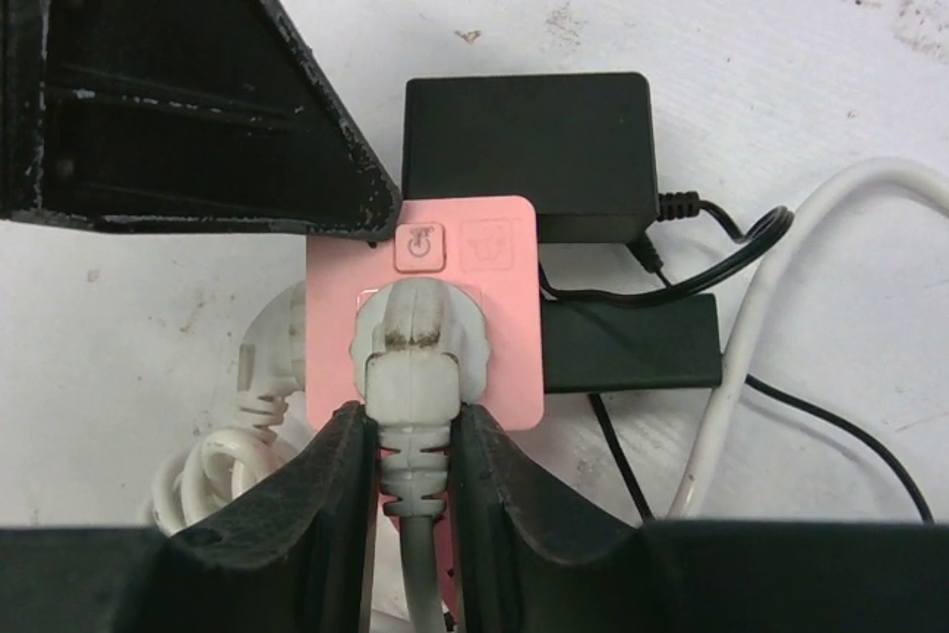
how far is the black rectangular power adapter at pixel (536, 137) in front of gripper along the direction its pointing
Tell me briefly.
Estimated 7.8 centimeters.
How far must I translate sideways so my jaws align with the black rectangular power adapter at pixel (536, 137)? Tell me briefly.
Probably 3.5 centimeters to the right.
